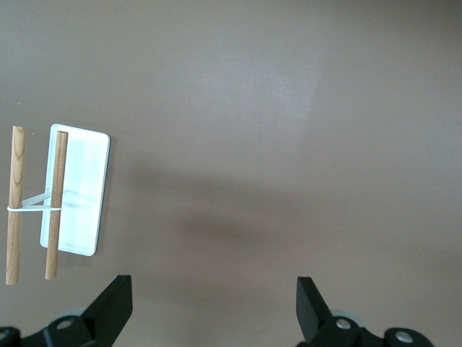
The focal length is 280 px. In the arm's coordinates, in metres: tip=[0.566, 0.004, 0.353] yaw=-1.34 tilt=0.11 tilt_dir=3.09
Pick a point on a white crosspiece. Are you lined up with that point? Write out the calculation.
White crosspiece: at (32, 207)
Where the gripper would land: (233, 173)
Gap right in the picture ~ -0.292 m
Gap up in the picture ~ -0.023 m
Picture right, in the arm's axes = (cos(yaw), sin(yaw)) = (cos(-1.34), sin(-1.34)) = (0.229, -0.973)
Picture up, in the arm's axes = (-sin(yaw), cos(yaw)) = (0.973, 0.229)
Move = gap right * picture right + gap up * picture up = -0.292 * (0.229, -0.973) + (-0.023) * (0.973, 0.229) = (-0.089, 0.279) m
Goal = tip + move = (0.566, 0.004) + (-0.089, 0.279) = (0.477, 0.283) m
Length of the move = sqrt((-0.089)**2 + 0.279**2) = 0.293 m
Lined up (within 0.02 m)? 0.293 >= 0.02, so no
